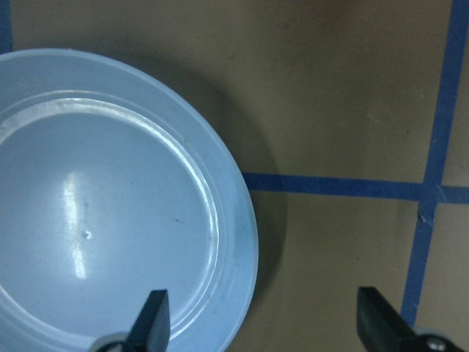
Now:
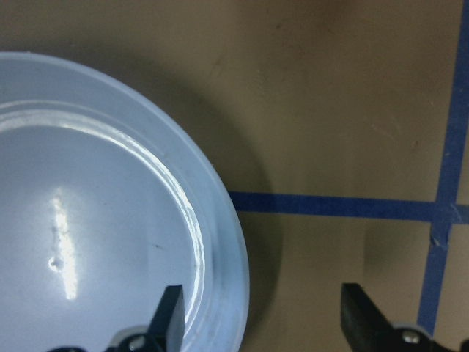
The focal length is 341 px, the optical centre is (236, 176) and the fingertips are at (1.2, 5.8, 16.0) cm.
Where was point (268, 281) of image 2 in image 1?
[274, 252]
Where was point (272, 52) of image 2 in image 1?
[281, 48]
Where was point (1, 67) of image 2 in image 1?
[42, 61]
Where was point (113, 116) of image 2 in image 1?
[140, 104]
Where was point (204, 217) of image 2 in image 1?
[219, 195]
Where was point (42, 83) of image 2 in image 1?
[78, 75]
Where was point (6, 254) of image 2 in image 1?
[43, 226]
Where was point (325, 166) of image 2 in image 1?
[326, 150]
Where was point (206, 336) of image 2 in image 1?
[219, 299]
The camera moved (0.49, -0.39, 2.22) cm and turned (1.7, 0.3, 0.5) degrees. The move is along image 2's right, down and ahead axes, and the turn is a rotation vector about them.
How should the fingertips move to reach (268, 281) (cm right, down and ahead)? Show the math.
Same point in image 1: (274, 252)
Lens distortion: small
Corrected for the turn = (274, 252) rotated by (-1.7, -0.3, -0.5) degrees = (273, 262)
Parallax in y = 262 - 281 = -19 px
Pixels from centre = 262 - 176 = 86 px
Depth = (focal length * move down - pixels from centre * move ahead) / parallax = (341 * (-0.39) - 86 * 2.22) / (-19) = (-132.99 - 190.92) / (-19) = -323.91 / (-19) = 17.0 cm
Right of the camera = (x - centre x) * depth / focal length = (268 - 236) * 17.0 / 341 = 1.6 cm
Down from the camera = (y - centre y) * depth / focal length = (281 - 176) * 17.0 / 341 = 5.2 cm
From the fingertips = (right, down, depth) - fingertips = (1.6, 5.2, 17.0) - (1.2, 5.8, 16.0) = (0.4, -0.6, 1.0) cm
Would closing now pinch that exact spot? maybe
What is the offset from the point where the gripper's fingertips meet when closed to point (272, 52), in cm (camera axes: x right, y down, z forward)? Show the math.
Same point in image 1: (281, 48)
Lens distortion: small
Corrected for the turn = (281, 48) rotated by (-1.7, -0.3, -0.5) degrees = (278, 59)
Parallax in y = 59 - 52 = 7 px, too small to triangulate
Depth by eye ~ 15.8 cm
Right of the camera = (x - centre x) * depth / focal length = (272 - 236) * 15.8 / 341 = 1.7 cm
Down from the camera = (y - centre y) * depth / focal length = (52 - 176) * 15.8 / 341 = -5.7 cm
From the fingertips = (right, down, depth) - fingertips = (1.7, -5.7, 15.8) - (1.2, 5.8, 16.0) = (0.5, -11.5, -0.2) cm
Would closing now pinch that exact spot? no
